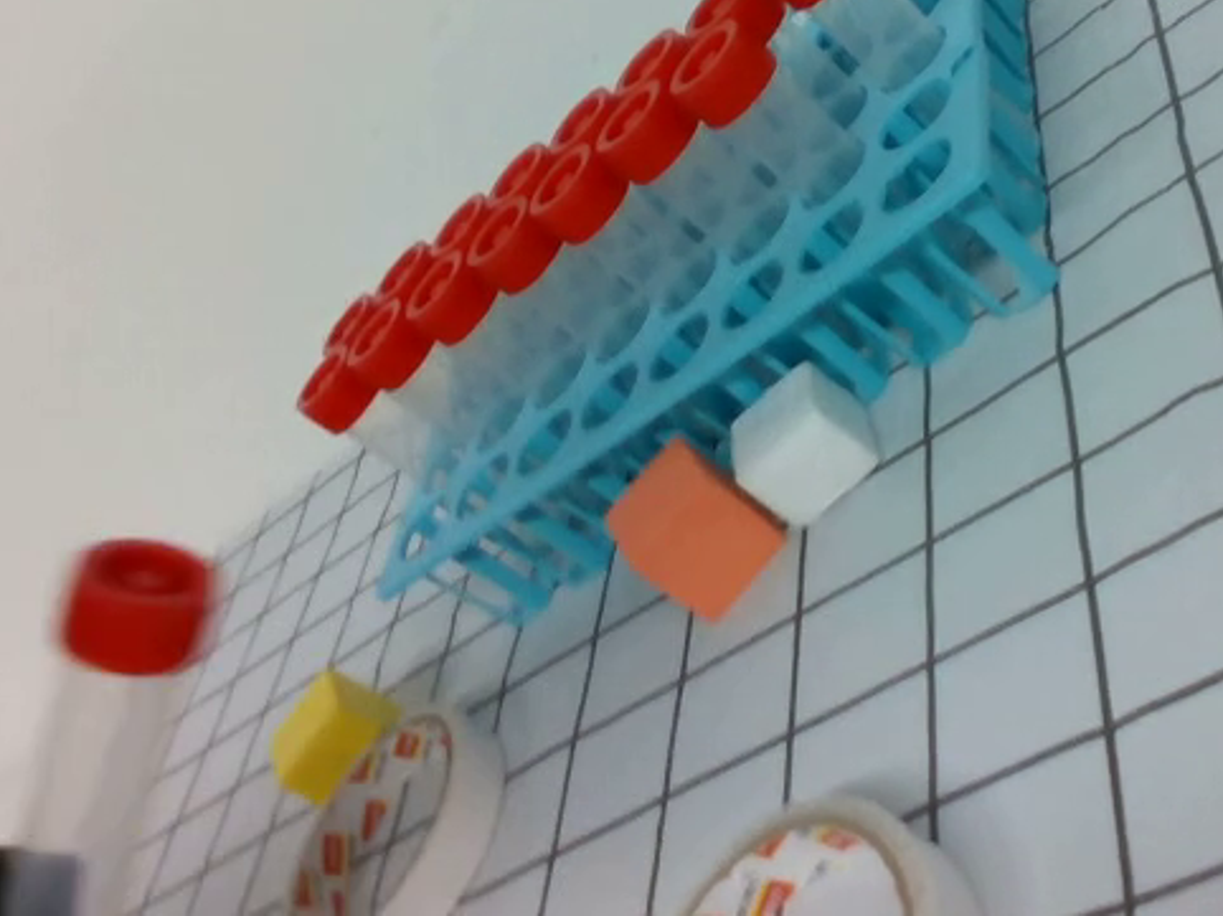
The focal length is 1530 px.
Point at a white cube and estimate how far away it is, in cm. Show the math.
Pixel: (805, 445)
Edge pixels: (755, 494), (852, 397)
Size in pixels = sqrt((852 - 755)^2 + (494 - 397)^2) = 137 px
Actual size: about 4.1 cm
Distance = focal length * actual size / size in pixels = 1530 * 4.1 / 137 = 45.8 cm
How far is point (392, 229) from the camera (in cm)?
76.5
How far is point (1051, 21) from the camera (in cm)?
53.6
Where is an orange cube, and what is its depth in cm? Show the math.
Pixel: (686, 529)
Edge pixels: (632, 483), (750, 582)
Size in pixels = sqrt((750 - 632)^2 + (582 - 483)^2) = 154 px
Actual size: about 4.9 cm
Distance = focal length * actual size / size in pixels = 1530 * 4.9 / 154 = 48.7 cm
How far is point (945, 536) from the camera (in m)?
0.408
